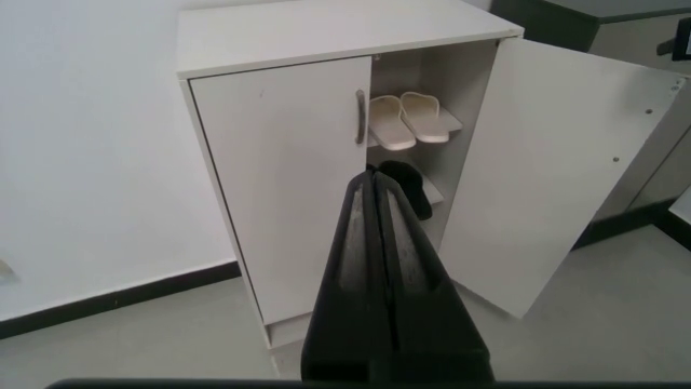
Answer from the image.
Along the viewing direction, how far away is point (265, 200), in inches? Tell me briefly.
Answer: From the viewpoint of this photo, point (265, 200) is 22.9 inches away.
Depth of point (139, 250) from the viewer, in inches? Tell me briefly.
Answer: In camera coordinates, point (139, 250) has a depth of 36.6 inches.
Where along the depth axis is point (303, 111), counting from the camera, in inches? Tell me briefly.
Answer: Seen from the camera, point (303, 111) lies at a depth of 19.8 inches.
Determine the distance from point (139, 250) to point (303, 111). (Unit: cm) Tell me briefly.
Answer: The Euclidean distance from point (139, 250) to point (303, 111) measures 69.1 centimetres.
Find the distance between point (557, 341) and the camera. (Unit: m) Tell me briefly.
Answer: Looking through the camera, point (557, 341) is about 0.998 metres away.
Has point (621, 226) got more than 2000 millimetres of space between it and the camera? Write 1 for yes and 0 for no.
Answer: 0
